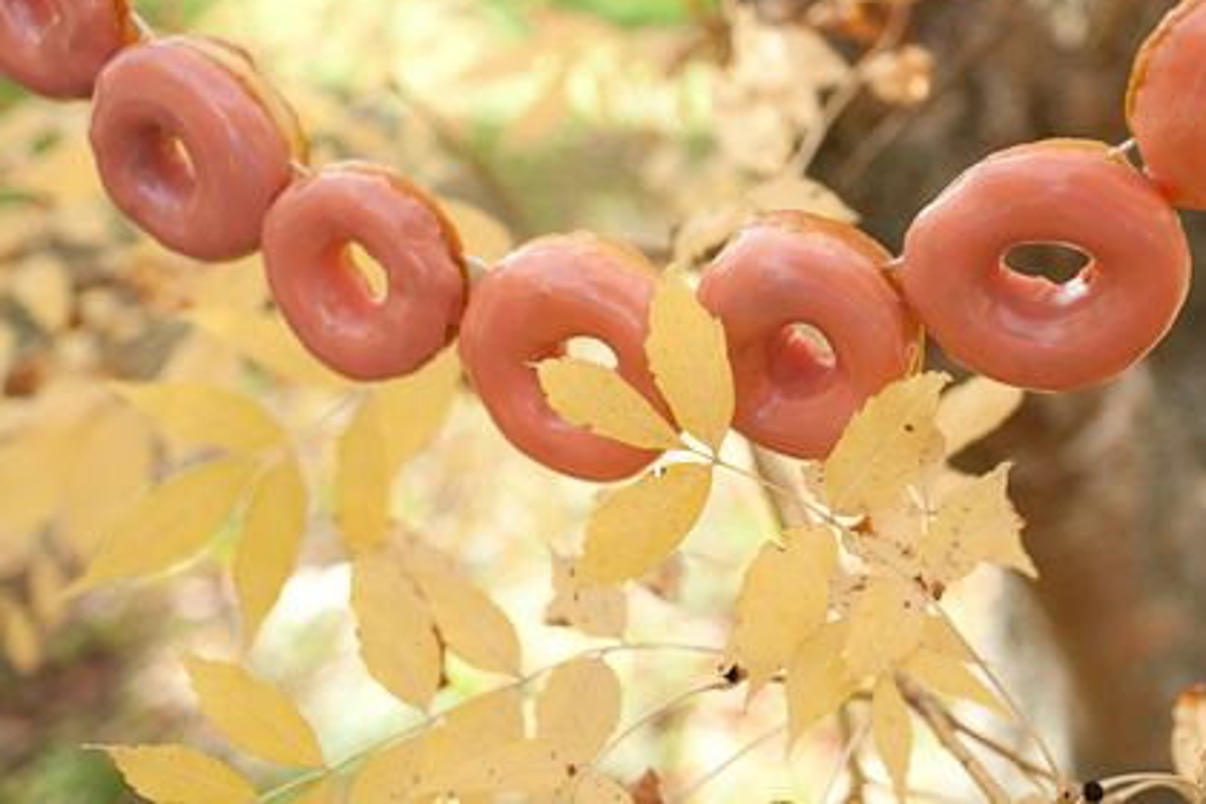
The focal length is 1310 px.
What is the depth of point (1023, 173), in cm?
37.6
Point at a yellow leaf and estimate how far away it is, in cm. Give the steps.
Pixel: (170, 521)
Edges: (70, 592), (256, 460)
Apparent span = sqrt((256 - 70)^2 + (592 - 460)^2) = 228 px
Real span: about 8.8 cm
Depth = focal length * real span / apparent span = 1310 * 8.8 / 228 = 50.6 cm
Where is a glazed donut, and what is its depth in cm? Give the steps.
Pixel: (1035, 305)
Edges: (903, 279), (1187, 254)
Apparent span = sqrt((1187 - 903)^2 + (279 - 254)^2) = 285 px
Real span: about 8.3 cm
Depth = focal length * real span / apparent span = 1310 * 8.3 / 285 = 38.2 cm
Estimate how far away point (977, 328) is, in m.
0.389
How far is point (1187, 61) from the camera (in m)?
0.365
